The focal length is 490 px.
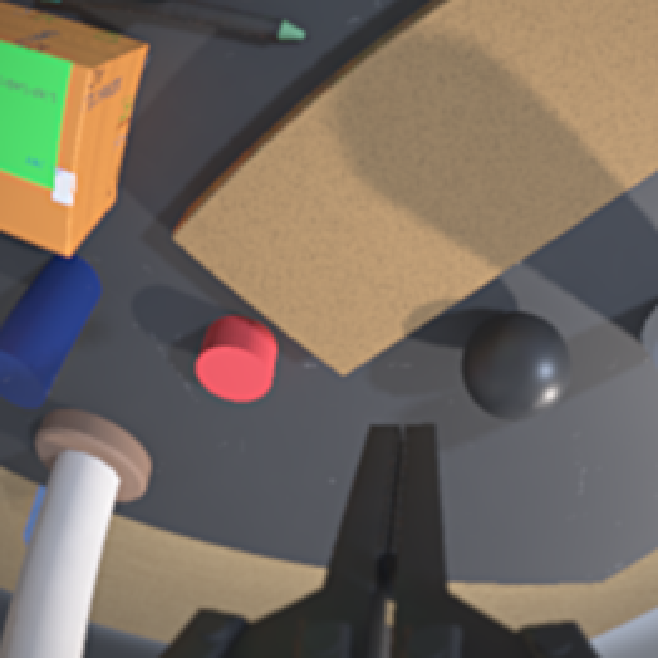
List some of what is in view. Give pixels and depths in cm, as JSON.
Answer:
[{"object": "ball", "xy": [516, 365], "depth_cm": 19.9}, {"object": "cylinder", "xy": [237, 357], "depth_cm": 23.4}, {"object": "box", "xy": [473, 134], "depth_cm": 15.5}]

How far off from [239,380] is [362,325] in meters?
0.07

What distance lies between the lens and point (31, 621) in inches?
8.29

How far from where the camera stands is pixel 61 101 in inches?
5.22

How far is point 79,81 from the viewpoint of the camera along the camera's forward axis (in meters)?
0.13

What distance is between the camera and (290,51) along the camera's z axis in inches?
6.36

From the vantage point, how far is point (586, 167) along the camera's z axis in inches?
6.22

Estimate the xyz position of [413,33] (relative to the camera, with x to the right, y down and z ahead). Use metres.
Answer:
(0.022, -0.094, 0.134)

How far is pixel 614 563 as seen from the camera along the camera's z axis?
519 mm

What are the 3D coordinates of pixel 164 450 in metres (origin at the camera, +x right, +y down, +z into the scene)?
(-0.121, 0.087, 0.332)

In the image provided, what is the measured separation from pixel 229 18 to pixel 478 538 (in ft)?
1.47

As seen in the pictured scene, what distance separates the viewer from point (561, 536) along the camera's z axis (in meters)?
0.43

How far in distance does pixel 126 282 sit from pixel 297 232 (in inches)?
4.19

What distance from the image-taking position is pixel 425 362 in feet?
0.86
